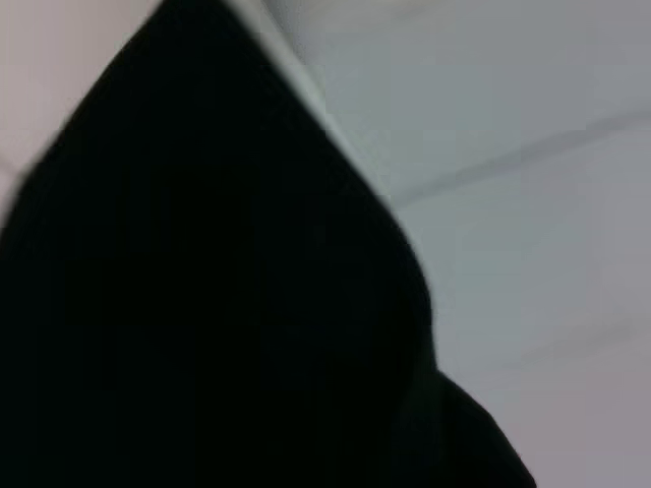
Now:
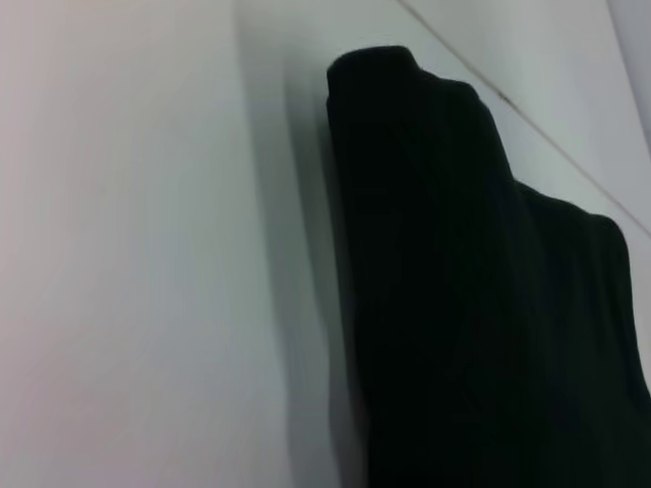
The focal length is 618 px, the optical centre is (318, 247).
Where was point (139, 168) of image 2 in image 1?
out of view
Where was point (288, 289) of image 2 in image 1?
out of view
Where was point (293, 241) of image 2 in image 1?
out of view
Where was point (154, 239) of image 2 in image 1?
out of view
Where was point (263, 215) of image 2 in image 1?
out of view
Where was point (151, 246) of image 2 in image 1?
out of view
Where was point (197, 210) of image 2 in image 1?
out of view
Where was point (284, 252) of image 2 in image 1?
out of view
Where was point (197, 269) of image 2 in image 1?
out of view
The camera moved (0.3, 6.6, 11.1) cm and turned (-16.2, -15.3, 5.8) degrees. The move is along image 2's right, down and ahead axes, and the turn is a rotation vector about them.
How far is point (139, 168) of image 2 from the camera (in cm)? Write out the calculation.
Match in image 1: out of view, so can't triangulate
Depth ~ 16.8 cm
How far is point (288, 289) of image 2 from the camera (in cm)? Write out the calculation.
Match in image 1: out of view, so can't triangulate
Depth ~ 20.0 cm
